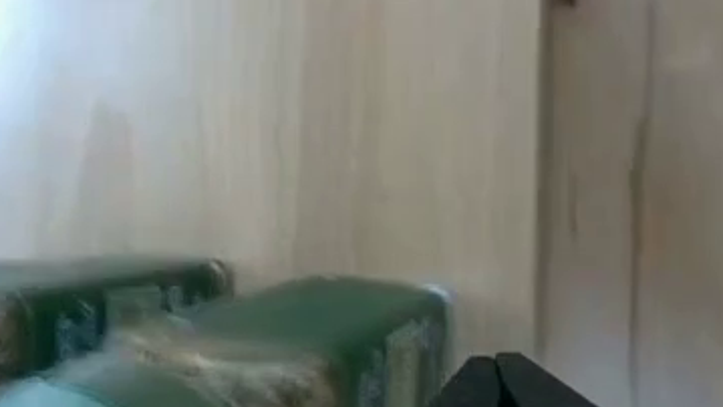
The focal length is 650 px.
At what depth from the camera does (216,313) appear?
0.12m

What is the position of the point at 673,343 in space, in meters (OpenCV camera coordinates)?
(0.096, 0.043, 0.188)

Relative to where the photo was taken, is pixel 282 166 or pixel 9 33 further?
pixel 9 33

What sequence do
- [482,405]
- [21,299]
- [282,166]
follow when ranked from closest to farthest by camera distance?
[482,405], [21,299], [282,166]

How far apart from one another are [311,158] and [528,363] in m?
0.10

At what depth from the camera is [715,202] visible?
183mm

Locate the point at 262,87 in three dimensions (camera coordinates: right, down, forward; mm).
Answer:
(-27, -32, 190)

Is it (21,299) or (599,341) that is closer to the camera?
(21,299)

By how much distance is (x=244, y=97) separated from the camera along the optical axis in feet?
0.63

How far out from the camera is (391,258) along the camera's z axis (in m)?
0.18

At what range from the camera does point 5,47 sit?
8.85 inches

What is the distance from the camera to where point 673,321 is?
0.616ft

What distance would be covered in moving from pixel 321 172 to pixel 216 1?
0.06m

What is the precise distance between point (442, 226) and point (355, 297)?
3.3cm

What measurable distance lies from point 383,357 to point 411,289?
48mm

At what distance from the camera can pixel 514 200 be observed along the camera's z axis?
6.44 inches

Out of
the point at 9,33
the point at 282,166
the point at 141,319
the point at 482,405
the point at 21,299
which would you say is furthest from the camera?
the point at 9,33

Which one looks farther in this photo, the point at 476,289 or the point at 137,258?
the point at 137,258

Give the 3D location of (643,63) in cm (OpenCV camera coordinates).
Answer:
(8.4, -4.2, 19.1)

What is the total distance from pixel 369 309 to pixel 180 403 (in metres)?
0.06

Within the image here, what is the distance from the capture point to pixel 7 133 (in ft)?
0.74

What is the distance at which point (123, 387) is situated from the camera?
84 mm

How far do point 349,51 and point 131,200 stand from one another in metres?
0.08
